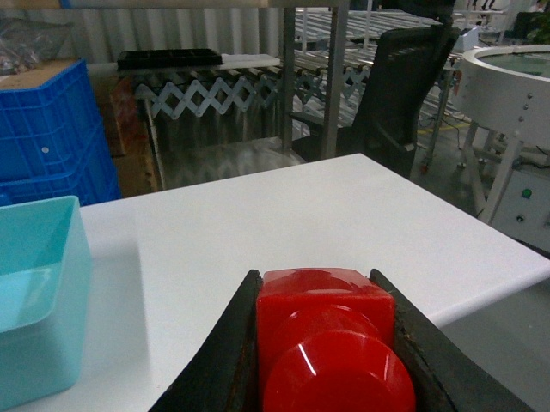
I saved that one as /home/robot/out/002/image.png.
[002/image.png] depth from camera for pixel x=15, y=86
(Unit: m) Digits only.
0.655
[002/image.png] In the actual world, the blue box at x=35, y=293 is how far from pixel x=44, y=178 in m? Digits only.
0.287
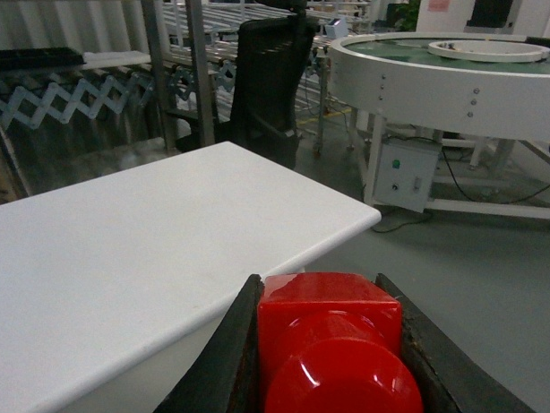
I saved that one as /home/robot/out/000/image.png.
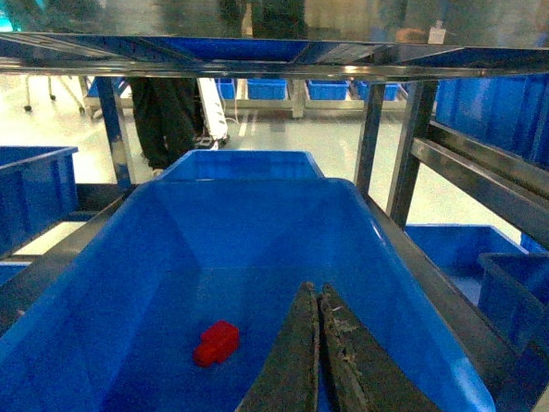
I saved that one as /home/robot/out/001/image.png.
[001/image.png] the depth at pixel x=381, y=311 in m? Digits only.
0.382
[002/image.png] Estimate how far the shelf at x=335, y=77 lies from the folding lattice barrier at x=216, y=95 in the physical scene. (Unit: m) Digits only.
0.746
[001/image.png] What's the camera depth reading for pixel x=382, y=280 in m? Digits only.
0.391
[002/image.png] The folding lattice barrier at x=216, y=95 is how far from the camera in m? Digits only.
1.661
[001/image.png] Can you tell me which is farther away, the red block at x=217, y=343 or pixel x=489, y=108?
pixel x=489, y=108
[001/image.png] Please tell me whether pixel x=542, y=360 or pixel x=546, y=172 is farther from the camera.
pixel x=546, y=172
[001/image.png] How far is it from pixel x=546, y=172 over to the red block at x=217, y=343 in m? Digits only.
0.530
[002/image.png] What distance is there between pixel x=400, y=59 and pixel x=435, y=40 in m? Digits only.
0.174
